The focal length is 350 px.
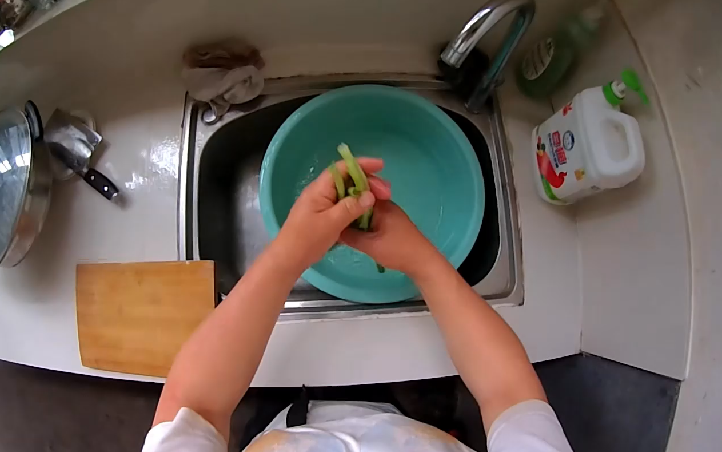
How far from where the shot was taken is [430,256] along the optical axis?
0.396m

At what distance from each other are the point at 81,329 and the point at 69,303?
2.34 inches

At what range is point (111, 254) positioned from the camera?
1.687ft

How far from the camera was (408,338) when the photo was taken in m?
0.528

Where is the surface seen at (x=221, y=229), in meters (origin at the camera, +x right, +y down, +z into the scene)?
(-0.304, 0.004, 0.724)

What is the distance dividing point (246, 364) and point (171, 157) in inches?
16.11

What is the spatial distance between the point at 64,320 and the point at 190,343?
434 millimetres

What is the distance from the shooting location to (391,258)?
0.399 m

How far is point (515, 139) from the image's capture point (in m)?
0.605

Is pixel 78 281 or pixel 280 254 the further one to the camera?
pixel 78 281

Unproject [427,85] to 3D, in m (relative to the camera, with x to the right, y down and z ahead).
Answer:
(0.126, -0.262, 0.607)

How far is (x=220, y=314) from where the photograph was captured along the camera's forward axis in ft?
1.059

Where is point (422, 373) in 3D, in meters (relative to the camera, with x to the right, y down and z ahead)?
(0.104, 0.237, 0.531)

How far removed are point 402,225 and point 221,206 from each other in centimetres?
47.9

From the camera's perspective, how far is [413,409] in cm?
126.6

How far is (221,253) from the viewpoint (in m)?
0.729

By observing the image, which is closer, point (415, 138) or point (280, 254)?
point (280, 254)

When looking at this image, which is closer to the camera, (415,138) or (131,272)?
(131,272)

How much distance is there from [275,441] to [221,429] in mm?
74

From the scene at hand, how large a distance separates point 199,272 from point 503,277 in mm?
514

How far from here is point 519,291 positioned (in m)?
0.562
